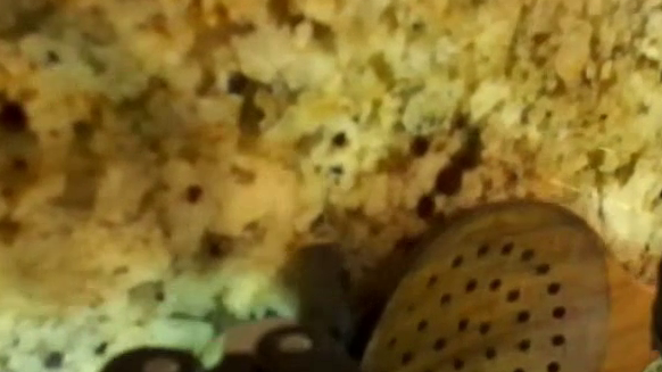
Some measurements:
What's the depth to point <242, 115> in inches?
About 5.9 in.
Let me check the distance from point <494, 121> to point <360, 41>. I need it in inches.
About 1.6 in.
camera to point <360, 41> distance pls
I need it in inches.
About 6.3 in.
